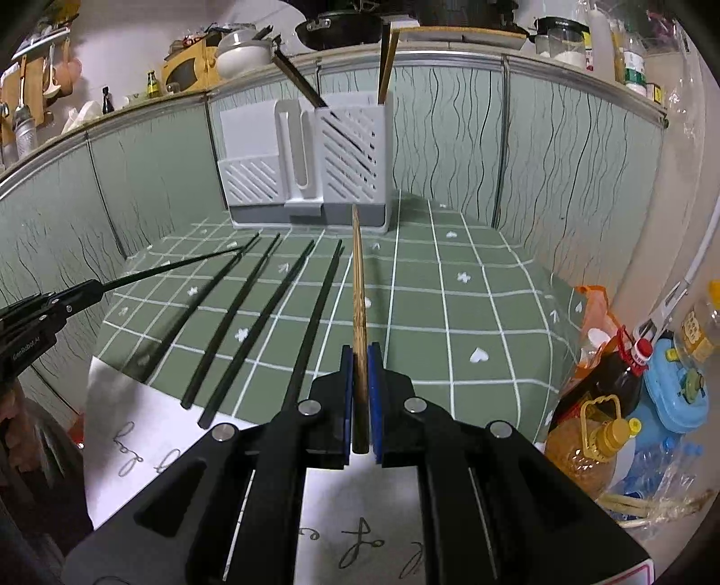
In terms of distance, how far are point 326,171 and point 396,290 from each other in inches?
6.78

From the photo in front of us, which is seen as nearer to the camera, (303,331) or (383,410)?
(383,410)

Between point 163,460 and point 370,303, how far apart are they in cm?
21.6

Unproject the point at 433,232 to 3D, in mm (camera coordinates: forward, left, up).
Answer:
(353, -101, 73)

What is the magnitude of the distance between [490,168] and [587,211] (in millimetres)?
265

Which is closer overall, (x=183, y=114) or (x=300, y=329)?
(x=300, y=329)

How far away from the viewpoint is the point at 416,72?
46.5 cm

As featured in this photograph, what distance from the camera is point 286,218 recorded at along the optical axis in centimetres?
37.0

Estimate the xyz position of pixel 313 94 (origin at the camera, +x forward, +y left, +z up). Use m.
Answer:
(0.251, 0.049, 0.215)

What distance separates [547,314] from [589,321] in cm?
45.9

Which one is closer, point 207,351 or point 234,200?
point 207,351

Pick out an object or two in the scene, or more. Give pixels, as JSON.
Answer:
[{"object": "wooden chopstick", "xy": [359, 315]}]

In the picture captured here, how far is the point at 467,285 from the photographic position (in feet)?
0.856

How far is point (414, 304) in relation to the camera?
0.243 meters

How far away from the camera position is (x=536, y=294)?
0.233 metres

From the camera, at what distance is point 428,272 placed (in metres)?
0.279

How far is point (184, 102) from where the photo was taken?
61.4cm

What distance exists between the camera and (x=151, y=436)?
140 mm
